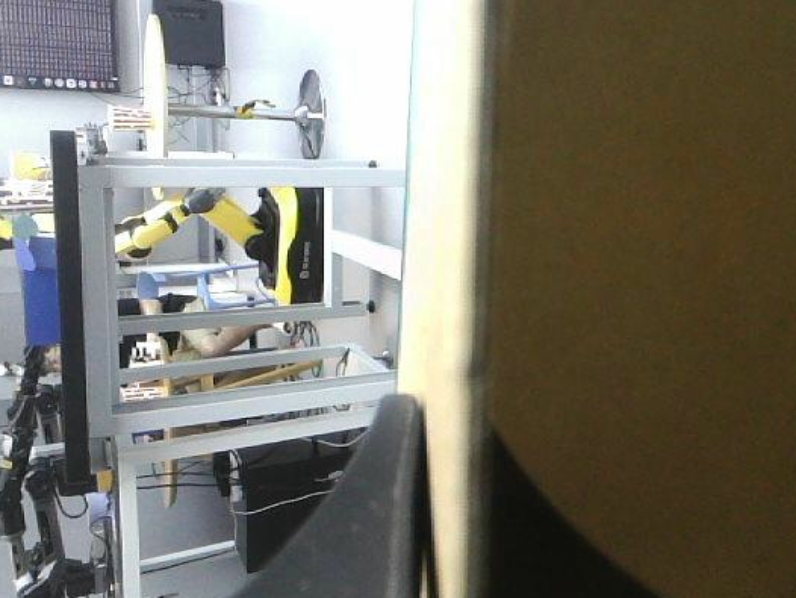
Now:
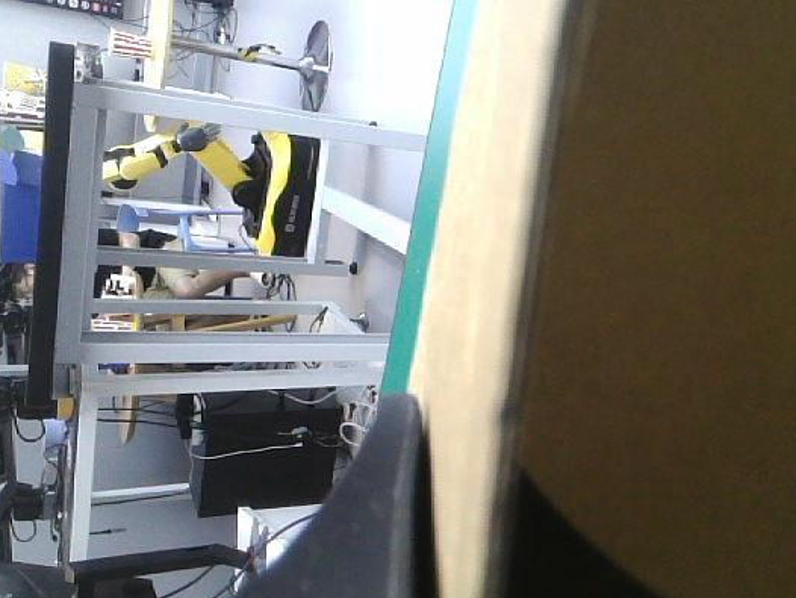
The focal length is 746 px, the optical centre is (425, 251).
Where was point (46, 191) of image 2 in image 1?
[63, 271]
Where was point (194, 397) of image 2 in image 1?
[229, 454]
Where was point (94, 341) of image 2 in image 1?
[126, 411]
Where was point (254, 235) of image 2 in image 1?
[271, 286]
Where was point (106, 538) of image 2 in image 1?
out of view
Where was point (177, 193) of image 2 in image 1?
[193, 253]
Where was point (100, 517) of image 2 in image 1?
[151, 584]
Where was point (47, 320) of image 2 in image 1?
[78, 396]
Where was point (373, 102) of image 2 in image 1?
[369, 142]
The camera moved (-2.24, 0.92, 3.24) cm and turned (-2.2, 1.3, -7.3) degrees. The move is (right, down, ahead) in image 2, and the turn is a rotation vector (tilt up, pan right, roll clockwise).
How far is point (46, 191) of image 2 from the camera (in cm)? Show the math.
Match in image 1: (63, 271)
Lens distortion: small
Corrected for the turn = (63, 271) rotated by (2.2, -1.3, 7.3) degrees = (44, 195)
Shift in y = 195 − 191 = 4 px, too small to triangulate
Depth ≈ 158.0 cm
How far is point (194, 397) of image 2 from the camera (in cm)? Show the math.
Match in image 1: (229, 454)
Lens distortion: small
Corrected for the turn = (229, 454) rotated by (2.2, -1.3, 7.3) degrees = (190, 397)
Shift in x = 190 − 194 = -4 px, too small to triangulate
Depth ≈ 248.1 cm
